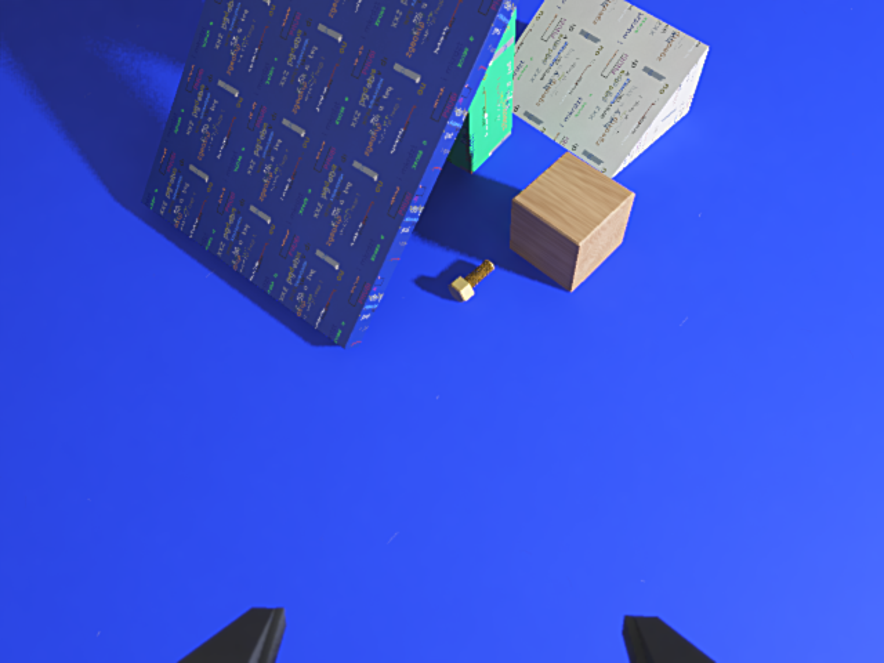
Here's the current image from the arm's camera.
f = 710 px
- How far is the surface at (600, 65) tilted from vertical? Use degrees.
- About 57°
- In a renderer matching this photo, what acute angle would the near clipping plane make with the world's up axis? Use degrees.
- About 61°
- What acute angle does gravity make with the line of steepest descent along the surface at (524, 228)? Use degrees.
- About 0°
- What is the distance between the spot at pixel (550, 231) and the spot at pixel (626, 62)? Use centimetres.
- About 15 centimetres
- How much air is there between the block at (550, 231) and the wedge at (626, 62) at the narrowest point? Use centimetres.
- About 4 centimetres
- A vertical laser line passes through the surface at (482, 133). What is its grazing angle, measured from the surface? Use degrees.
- About 0°
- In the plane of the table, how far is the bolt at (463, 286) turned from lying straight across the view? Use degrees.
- About 44°
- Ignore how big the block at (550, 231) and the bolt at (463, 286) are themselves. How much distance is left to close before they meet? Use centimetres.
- About 2 centimetres
